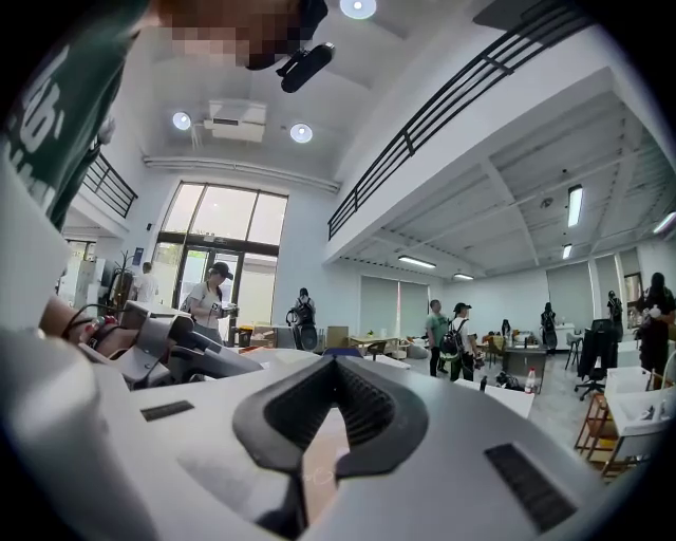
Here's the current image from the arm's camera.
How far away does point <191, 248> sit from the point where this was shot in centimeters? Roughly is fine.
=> 315cm
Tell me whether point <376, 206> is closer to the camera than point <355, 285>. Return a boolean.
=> true
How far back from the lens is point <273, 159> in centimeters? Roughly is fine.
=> 366cm
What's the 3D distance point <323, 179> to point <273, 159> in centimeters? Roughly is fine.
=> 156cm
